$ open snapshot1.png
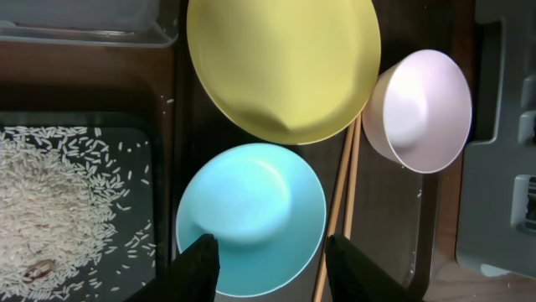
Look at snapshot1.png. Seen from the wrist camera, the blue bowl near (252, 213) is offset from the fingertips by 16 mm left.
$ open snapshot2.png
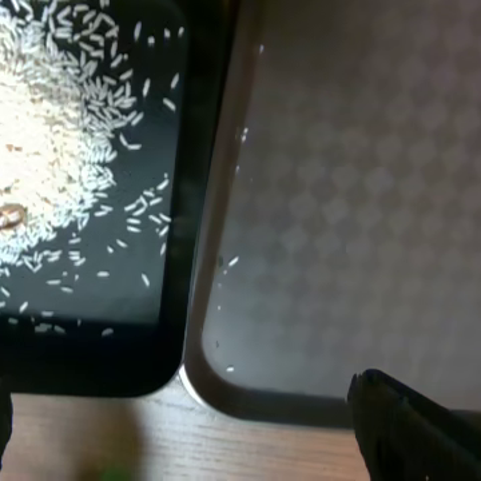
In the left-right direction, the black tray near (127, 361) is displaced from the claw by 25 mm left.
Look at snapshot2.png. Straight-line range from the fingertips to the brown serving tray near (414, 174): 184 mm.
